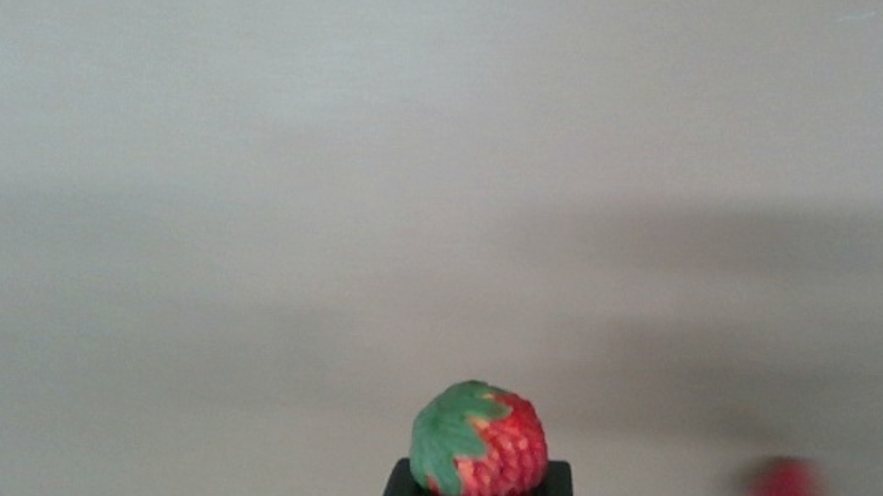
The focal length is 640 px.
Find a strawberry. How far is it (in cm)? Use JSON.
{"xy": [478, 445], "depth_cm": 14.1}
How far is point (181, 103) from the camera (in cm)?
31.1
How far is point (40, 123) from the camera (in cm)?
32.2
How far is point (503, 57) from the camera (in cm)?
28.9
